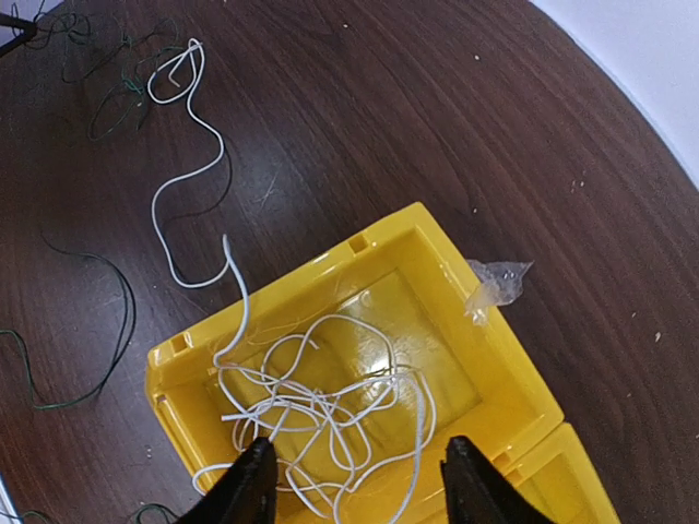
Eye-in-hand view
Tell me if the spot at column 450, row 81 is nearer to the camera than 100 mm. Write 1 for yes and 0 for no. 0
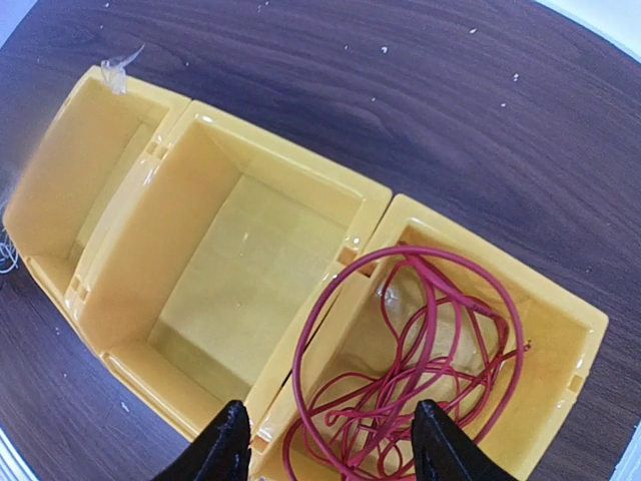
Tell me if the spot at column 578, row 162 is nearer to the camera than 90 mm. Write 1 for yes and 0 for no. 0
